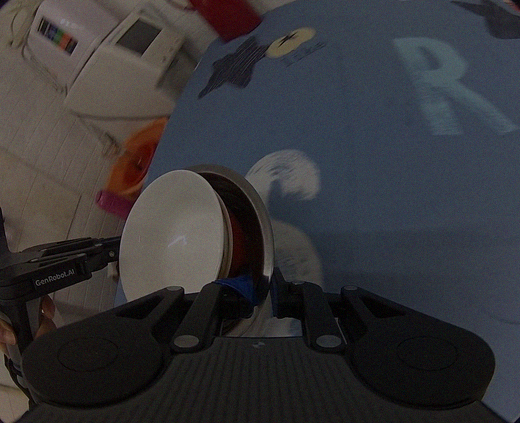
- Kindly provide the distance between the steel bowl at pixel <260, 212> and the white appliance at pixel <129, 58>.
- roughly 66.2 cm
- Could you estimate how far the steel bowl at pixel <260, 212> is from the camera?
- It's about 13.8 cm away.
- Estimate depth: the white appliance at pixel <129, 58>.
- About 50.0 cm from the camera.
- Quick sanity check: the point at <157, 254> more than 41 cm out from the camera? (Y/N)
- N.
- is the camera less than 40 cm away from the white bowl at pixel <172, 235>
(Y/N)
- Y.
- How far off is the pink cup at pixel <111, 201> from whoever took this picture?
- Roughly 62.1 cm.
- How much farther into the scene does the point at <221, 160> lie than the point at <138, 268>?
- Looks like 17.7 cm.
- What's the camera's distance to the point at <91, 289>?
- Around 78.2 cm.
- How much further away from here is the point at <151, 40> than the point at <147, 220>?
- Looks like 36.8 cm.
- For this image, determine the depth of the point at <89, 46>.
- It's roughly 44.9 cm from the lens.
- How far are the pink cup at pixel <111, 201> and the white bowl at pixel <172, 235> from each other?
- About 57.7 cm, straight-line.
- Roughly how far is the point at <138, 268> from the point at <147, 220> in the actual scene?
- Looks like 4.0 cm.
